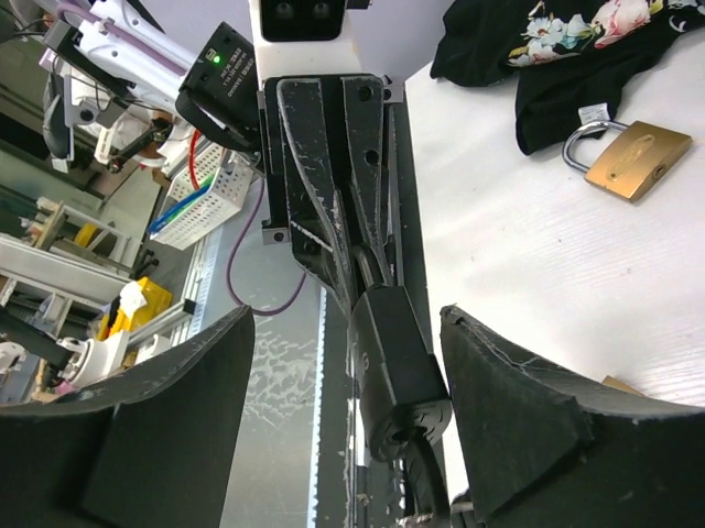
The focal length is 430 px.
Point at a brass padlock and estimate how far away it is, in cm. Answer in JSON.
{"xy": [647, 149], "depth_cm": 36.2}
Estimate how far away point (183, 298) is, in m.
0.896
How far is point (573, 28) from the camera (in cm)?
43.0
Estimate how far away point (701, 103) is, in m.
0.364
